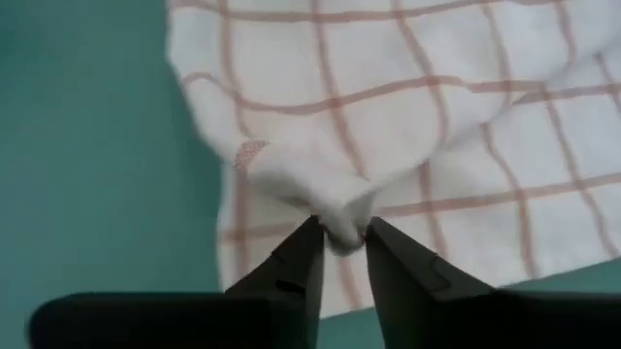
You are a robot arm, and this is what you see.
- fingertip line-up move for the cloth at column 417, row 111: right: 5.1 cm, up: 2.6 cm
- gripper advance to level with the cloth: 9.3 cm
